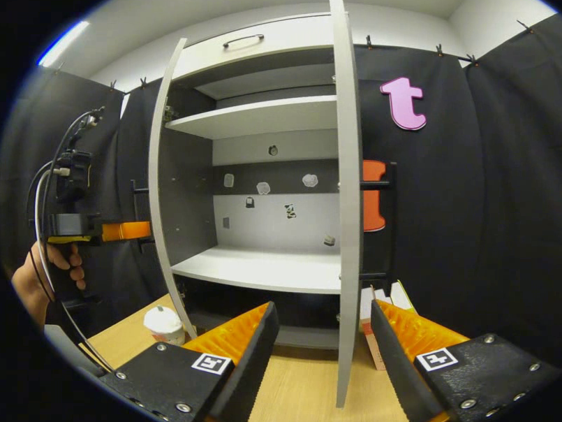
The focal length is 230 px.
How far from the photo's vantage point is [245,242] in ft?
2.629

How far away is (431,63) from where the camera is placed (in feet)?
2.059

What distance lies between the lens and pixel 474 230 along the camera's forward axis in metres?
0.664

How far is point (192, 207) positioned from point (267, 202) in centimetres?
24.9

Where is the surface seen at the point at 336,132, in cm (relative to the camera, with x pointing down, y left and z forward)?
(-26.6, -16.0, 61.4)

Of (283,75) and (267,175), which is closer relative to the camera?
(283,75)

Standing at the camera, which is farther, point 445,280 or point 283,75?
point 445,280

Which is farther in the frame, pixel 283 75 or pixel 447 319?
pixel 447 319

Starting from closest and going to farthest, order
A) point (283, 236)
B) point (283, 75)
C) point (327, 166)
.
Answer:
point (283, 75) < point (327, 166) < point (283, 236)

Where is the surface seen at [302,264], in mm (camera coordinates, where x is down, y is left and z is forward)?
(166, -56, 594)

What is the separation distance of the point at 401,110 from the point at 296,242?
2.357ft

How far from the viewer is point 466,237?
2.240 feet

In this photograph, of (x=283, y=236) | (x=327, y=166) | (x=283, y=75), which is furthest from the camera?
(x=283, y=236)

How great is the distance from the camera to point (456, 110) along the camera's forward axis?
2.062 feet

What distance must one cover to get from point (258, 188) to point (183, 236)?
0.998 feet

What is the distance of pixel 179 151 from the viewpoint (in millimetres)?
599

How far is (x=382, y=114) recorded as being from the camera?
0.755 meters

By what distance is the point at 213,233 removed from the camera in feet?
2.644

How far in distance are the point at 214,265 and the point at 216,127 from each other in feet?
1.433

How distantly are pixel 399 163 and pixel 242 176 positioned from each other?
0.596m

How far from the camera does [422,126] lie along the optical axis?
0.706m

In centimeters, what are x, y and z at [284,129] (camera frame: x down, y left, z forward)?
(-26.8, -0.4, 61.5)

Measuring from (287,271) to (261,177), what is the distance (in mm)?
356
